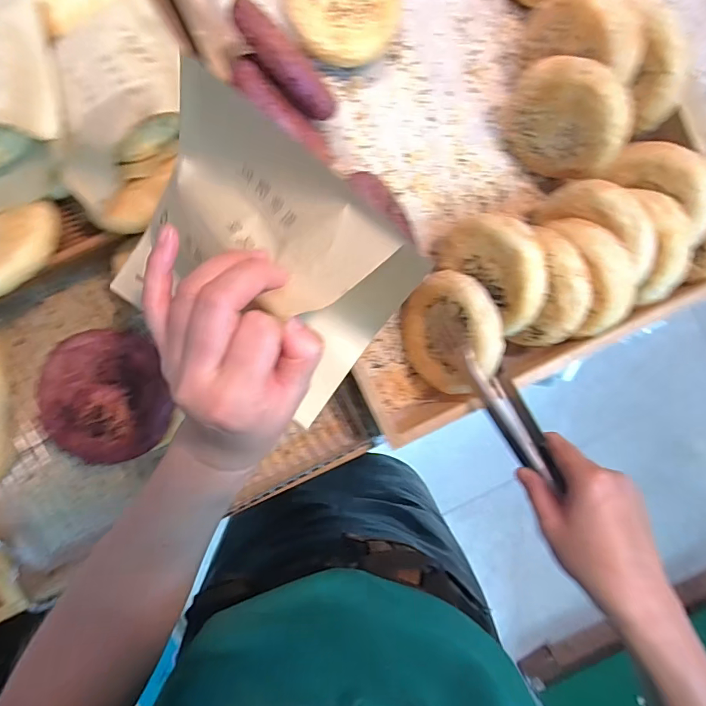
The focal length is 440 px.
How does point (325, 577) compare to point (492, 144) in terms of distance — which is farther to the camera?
point (492, 144)

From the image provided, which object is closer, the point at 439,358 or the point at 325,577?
the point at 325,577

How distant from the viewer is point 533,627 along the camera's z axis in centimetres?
141.9

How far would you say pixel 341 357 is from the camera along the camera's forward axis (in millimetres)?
299

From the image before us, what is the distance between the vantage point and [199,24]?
399 millimetres

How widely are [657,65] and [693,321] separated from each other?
123.7 centimetres

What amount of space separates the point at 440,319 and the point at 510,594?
1.322 m

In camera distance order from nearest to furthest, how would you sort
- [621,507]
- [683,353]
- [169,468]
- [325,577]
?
[169,468] → [621,507] → [325,577] → [683,353]

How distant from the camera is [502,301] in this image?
426 millimetres

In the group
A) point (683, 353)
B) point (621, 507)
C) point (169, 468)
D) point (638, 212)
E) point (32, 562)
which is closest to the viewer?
point (169, 468)

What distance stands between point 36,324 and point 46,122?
8.77 inches

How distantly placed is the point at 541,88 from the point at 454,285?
8.07 inches

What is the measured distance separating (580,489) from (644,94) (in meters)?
0.375

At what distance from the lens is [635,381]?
1418 millimetres

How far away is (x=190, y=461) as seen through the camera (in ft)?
0.876

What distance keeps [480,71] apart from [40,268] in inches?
19.26

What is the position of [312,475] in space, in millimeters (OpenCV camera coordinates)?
(-42, 127, 461)

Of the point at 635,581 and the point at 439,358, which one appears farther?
the point at 439,358

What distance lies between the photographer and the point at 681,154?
409 mm

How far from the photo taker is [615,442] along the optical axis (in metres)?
1.460

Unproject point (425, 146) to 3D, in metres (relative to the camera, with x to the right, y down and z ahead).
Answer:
(0.081, -0.230, 0.494)

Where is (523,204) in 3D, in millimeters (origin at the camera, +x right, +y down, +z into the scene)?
(194, -170, 507)

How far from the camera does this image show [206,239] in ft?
0.841
